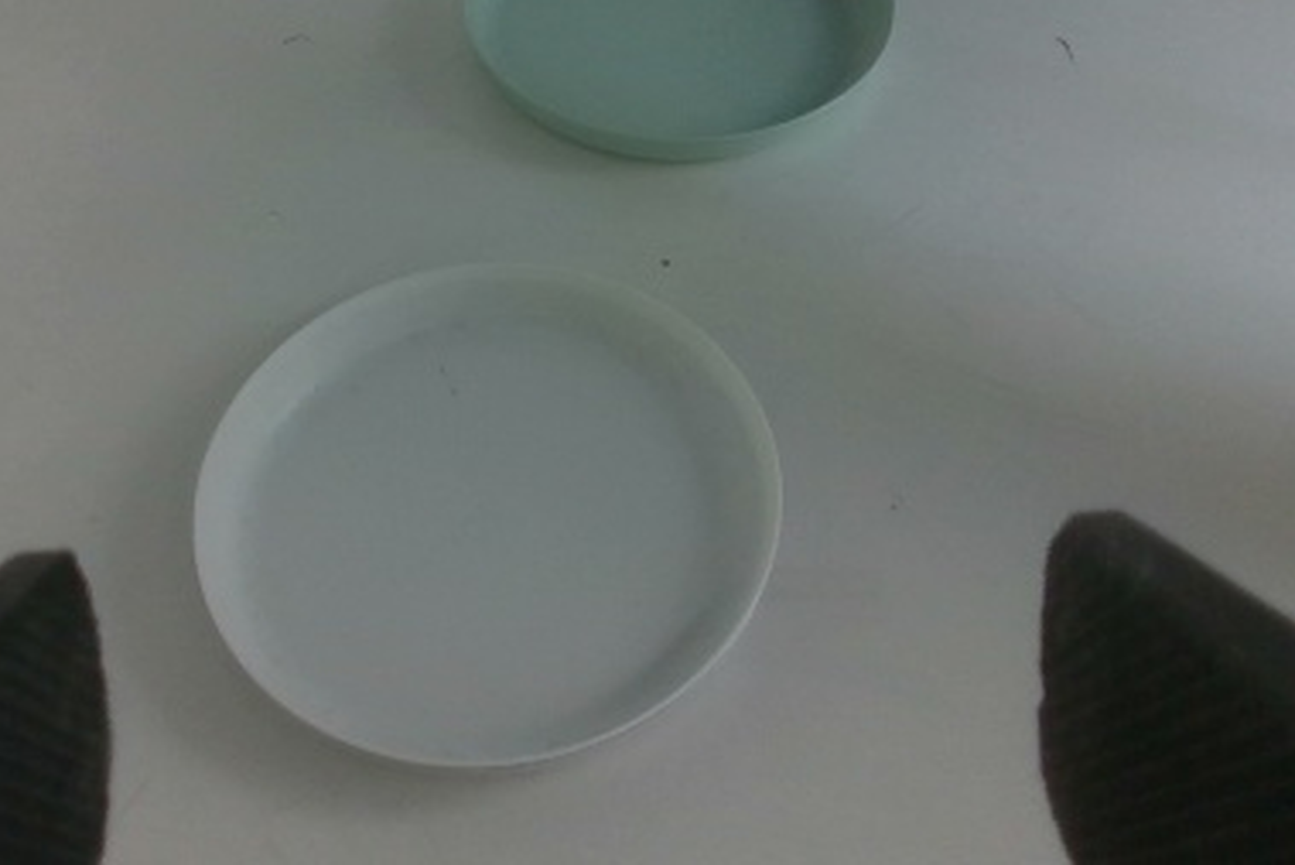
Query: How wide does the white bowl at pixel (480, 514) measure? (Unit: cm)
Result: I'd put it at 19.0 centimetres.
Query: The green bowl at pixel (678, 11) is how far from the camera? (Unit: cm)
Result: Approximately 71.0 centimetres.
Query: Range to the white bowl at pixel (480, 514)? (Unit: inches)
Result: About 20.3 inches from the camera.
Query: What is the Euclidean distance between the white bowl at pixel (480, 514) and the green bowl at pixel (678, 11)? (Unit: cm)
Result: Roughly 29.0 centimetres in a straight line.
